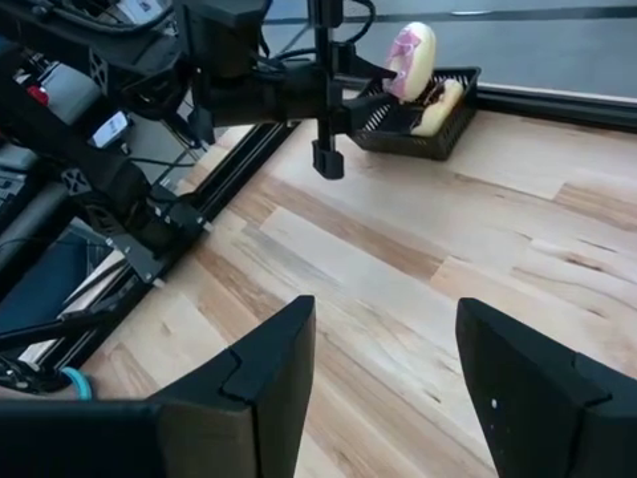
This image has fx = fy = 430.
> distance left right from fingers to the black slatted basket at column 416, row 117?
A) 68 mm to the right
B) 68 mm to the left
A)
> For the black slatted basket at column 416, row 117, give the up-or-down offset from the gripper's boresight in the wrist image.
14 mm up
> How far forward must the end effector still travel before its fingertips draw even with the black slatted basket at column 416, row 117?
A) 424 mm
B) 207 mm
A)
